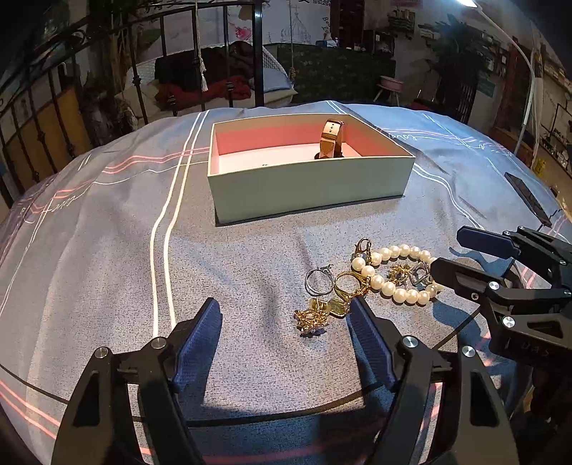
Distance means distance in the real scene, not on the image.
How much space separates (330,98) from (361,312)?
275.8 centimetres

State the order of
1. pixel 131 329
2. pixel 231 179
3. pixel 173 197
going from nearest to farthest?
pixel 131 329, pixel 231 179, pixel 173 197

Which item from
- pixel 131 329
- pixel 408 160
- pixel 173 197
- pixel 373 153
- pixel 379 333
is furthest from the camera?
pixel 373 153

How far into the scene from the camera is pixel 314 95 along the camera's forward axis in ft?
6.837

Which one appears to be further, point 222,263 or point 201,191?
point 201,191

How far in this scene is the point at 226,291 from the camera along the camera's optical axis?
0.134m

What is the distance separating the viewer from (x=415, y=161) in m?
0.265

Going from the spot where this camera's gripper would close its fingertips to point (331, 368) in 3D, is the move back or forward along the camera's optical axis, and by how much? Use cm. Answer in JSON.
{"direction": "back", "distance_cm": 3.0}

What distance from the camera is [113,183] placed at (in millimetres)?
230

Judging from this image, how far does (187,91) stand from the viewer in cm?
98.5

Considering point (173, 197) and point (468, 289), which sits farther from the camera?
point (173, 197)

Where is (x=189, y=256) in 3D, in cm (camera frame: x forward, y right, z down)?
(15.1, -7.1, 1.1)

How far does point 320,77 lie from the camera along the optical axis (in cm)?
195.2

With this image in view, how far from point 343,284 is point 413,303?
0.166 feet

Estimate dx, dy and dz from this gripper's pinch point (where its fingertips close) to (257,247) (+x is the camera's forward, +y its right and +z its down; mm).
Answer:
(31, -21, -30)

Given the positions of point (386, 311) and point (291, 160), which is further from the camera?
point (291, 160)

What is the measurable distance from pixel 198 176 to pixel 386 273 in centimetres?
22.1

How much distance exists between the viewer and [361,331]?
9.4 cm

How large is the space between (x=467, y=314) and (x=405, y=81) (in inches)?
135.88

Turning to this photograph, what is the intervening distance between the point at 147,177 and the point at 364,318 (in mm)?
282

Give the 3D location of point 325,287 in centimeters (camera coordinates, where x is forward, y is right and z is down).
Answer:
(13.9, 2.6, 3.0)

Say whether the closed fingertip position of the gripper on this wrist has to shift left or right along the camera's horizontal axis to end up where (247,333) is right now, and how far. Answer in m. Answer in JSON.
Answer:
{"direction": "left", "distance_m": 0.022}

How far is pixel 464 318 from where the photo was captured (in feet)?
0.354

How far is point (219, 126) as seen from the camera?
248 mm

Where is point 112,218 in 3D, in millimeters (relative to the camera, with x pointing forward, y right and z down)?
(179, -184, -24)

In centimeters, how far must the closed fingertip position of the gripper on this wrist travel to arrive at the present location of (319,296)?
2.2

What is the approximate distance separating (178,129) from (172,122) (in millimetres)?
70
